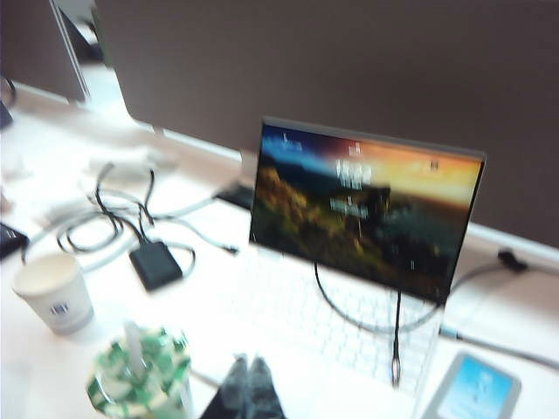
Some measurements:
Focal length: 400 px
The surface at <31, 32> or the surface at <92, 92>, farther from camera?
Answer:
the surface at <92, 92>
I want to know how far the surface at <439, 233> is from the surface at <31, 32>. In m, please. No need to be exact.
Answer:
1.22 m
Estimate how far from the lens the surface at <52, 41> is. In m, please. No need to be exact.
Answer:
1.07 m
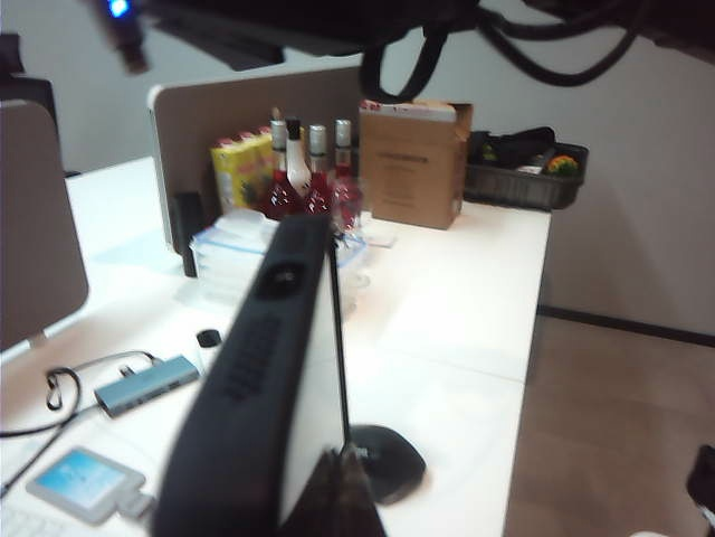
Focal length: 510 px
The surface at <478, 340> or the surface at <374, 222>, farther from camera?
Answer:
the surface at <374, 222>
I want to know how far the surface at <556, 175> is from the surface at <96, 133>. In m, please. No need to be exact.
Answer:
2.31 m
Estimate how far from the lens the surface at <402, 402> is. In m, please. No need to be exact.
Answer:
0.68 m
